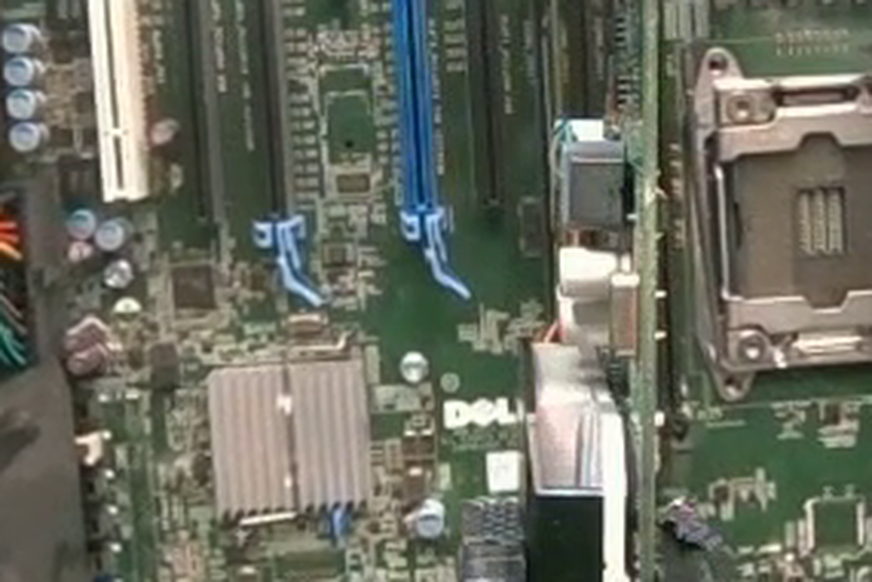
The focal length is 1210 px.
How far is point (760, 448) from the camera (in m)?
0.358
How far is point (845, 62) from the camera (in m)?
0.351
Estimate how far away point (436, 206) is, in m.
0.341
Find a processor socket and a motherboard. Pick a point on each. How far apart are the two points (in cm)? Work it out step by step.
Processor socket: pixel (818, 170), depth ≈ 35.0 cm
Motherboard: pixel (350, 124), depth ≈ 34.5 cm
Difference across the image ≈ 13.6 cm
Depth difference = 35.0 - 34.5 = 0.5 cm
Total distance = sqrt(difference across the image^2 + depth difference^2) = sqrt(13.6^2 + 0.5^2) = 13.6 cm
